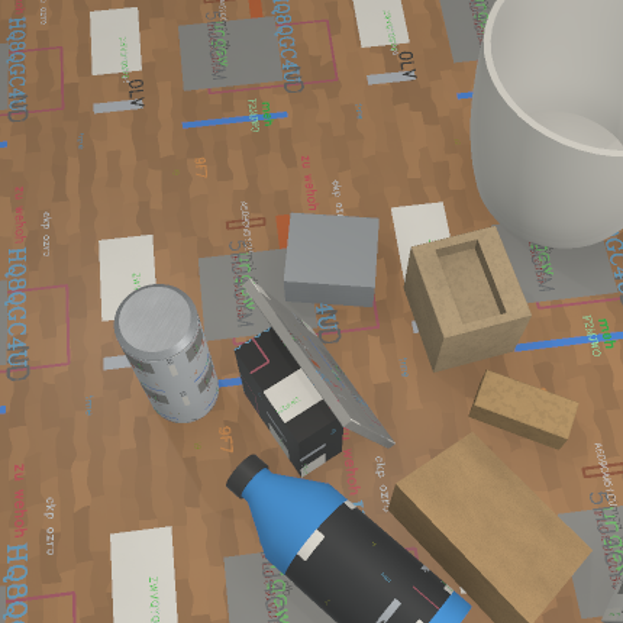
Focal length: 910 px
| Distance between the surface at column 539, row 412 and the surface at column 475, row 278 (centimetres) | 10.7 centimeters |
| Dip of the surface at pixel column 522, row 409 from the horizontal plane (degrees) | 0° |
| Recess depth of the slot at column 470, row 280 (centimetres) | 1.4 centimeters |
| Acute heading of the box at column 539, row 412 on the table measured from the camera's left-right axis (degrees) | 22° |
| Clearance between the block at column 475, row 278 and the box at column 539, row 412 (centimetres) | 1.7 centimeters |
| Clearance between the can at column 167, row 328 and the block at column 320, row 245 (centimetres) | 8.1 centimeters |
